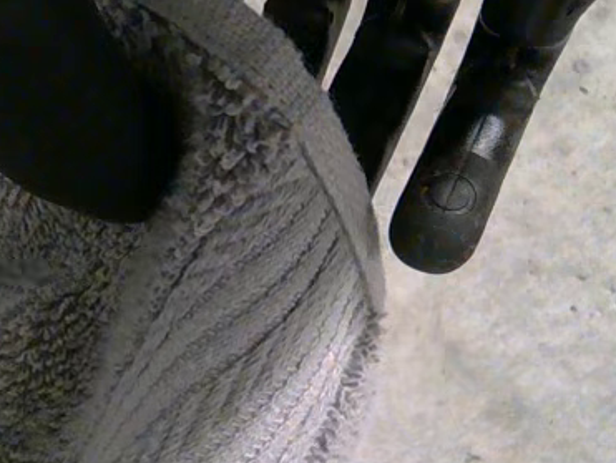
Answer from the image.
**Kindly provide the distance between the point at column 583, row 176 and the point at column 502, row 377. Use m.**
0.191 m.

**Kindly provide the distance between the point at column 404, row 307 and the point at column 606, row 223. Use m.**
0.188 m.

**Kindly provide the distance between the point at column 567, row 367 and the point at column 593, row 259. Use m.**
0.097 m.

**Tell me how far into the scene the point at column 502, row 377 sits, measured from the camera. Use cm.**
61.6 cm.

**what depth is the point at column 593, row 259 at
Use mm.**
594 mm.

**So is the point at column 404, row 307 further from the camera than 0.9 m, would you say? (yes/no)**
No.

